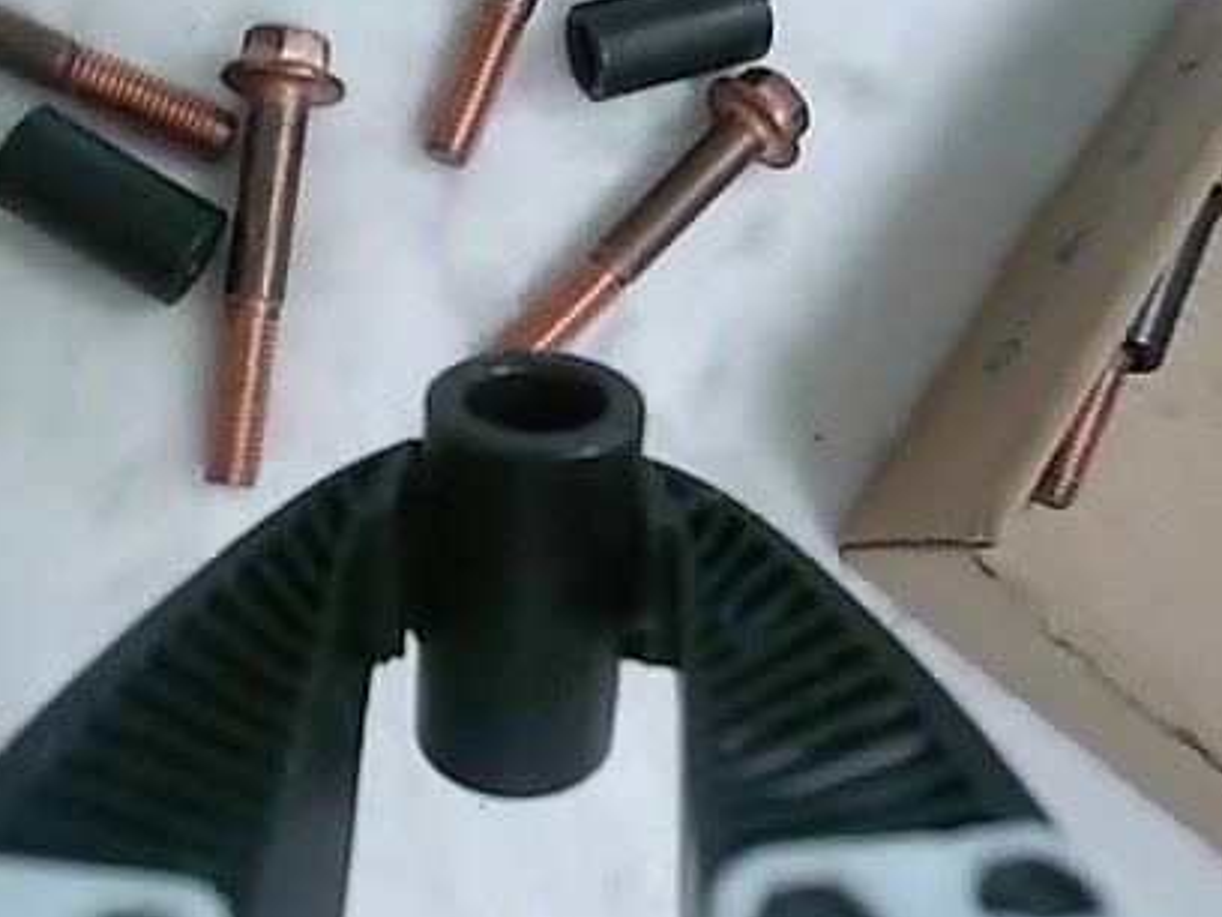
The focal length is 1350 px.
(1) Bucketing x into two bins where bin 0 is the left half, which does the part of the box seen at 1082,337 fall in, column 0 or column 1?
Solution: column 1
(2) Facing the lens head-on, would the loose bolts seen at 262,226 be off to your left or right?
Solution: right
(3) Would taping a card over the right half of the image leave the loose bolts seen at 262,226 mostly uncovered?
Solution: yes
